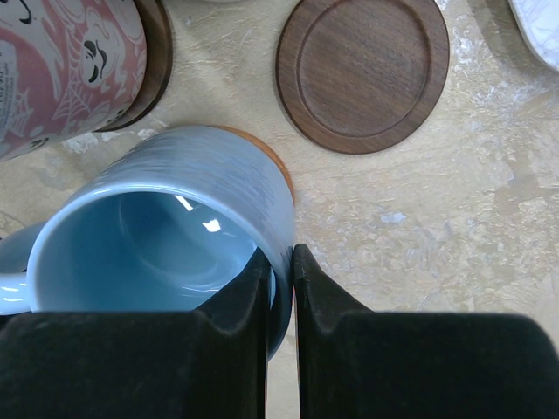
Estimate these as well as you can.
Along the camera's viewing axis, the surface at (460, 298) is 24.2 cm out.
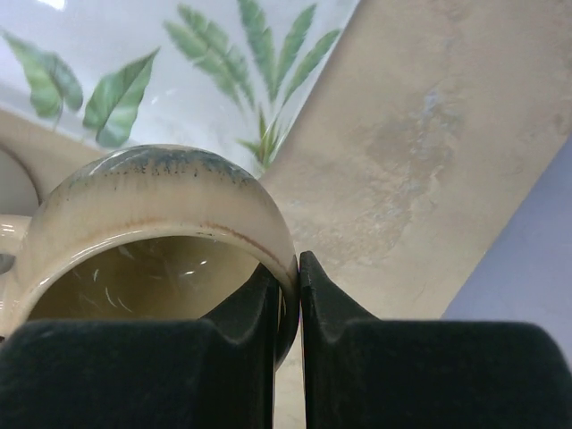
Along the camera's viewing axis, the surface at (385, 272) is 35.0 cm out.
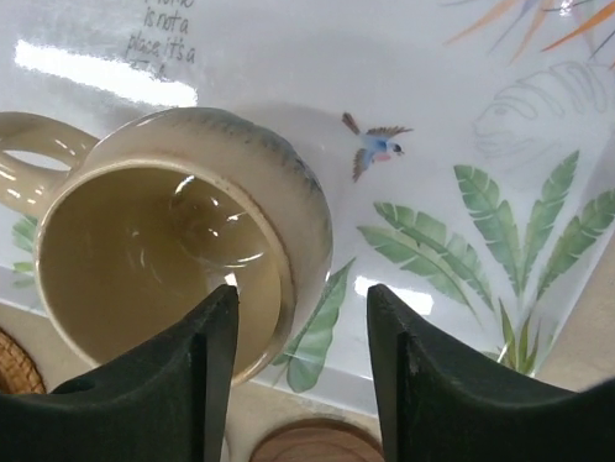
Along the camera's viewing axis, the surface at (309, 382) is 25.4 cm out.
